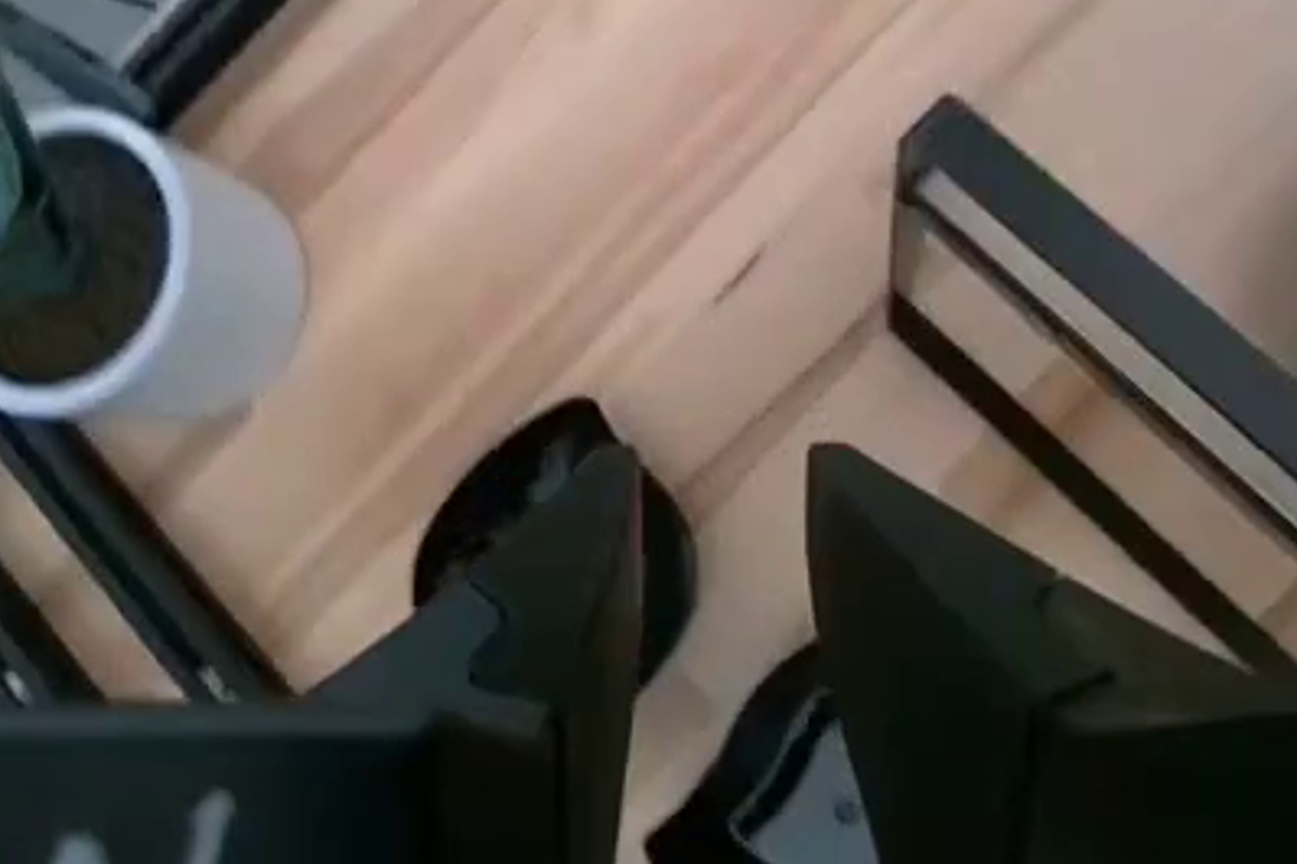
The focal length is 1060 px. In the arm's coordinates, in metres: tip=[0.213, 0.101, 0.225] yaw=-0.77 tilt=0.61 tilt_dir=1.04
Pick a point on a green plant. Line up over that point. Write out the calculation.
Green plant: pixel (105, 308)
Spot straight below the gripper: (793, 550)
Offset right in the image ~ -0.200 m
Offset up in the image ~ 0.072 m
Image right, in the arm's axes = (cos(yaw), sin(yaw)) = (cos(-0.77), sin(-0.77)) = (0.718, -0.696)
Image up, in the arm's axes = (-sin(yaw), cos(yaw)) = (0.696, 0.718)
Move = offset right * image right + offset up * image up = -0.200 * (0.718, -0.696) + 0.072 * (0.696, 0.718) = (-0.093, 0.191) m
Goal = tip + move = (0.213, 0.101) + (-0.093, 0.191) = (0.120, 0.292) m
Length of the move = sqrt((-0.093)**2 + 0.191**2) = 0.212 m
Lined up to begin with (within 0.02 m)? 0.212 >= 0.02, so no
